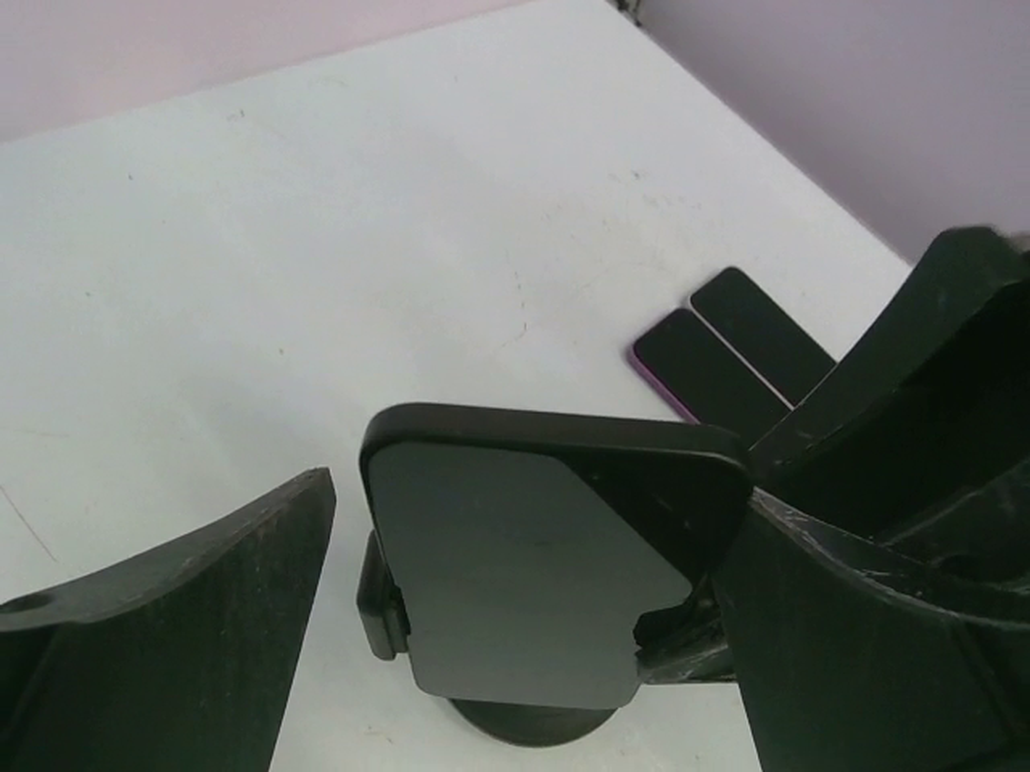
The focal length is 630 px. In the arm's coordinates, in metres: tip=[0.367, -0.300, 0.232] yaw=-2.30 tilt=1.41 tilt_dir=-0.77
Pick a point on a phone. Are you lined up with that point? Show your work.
Phone: pixel (515, 587)
Going straight down, the gripper lands at: (423, 628)
Error right in the image ≈ 0.001 m
Error up in the image ≈ -0.027 m (measured in the arm's xy plane; from this camera angle, the point appears above the landing spot)
Image right, in the arm's axes = (cos(yaw), sin(yaw)) = (cos(-2.30), sin(-2.30)) = (-0.666, -0.746)
Image up, in the arm's axes = (-sin(yaw), cos(yaw)) = (0.746, -0.666)
Move = error right * image right + error up * image up = 0.001 * (-0.666, -0.746) + (-0.027) * (0.746, -0.666) = (-0.021, 0.017) m
Goal = tip + move = (0.367, -0.300) + (-0.021, 0.017) = (0.346, -0.283) m
Distance to move = sqrt((-0.021)^2 + 0.017^2) = 0.027 m
Lined up (within 0.02 m)? 0.027 >= 0.02, so no
